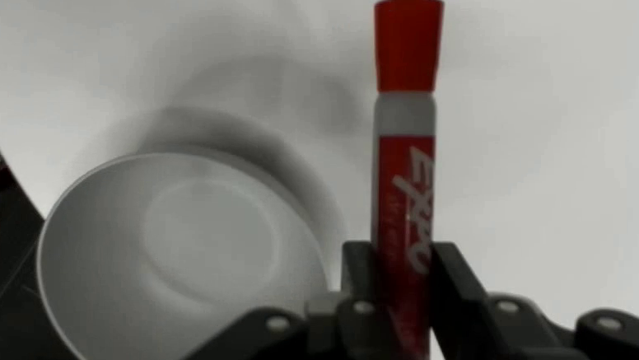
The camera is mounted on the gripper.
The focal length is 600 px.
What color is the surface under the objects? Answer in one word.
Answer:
White
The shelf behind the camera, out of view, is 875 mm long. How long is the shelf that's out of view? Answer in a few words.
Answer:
875 mm
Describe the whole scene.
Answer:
A gripper with black fingers holds a red and white Expo marker upright in the view. To the left, a round, pale, empty bowl sits on a white surface, with soft shadows around it. A dark area shows past the edge of the surface at the far left.
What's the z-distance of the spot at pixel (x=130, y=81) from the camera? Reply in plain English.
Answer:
It's roughly 0.359 m from the lens.
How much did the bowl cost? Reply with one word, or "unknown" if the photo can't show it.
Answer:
Unknown
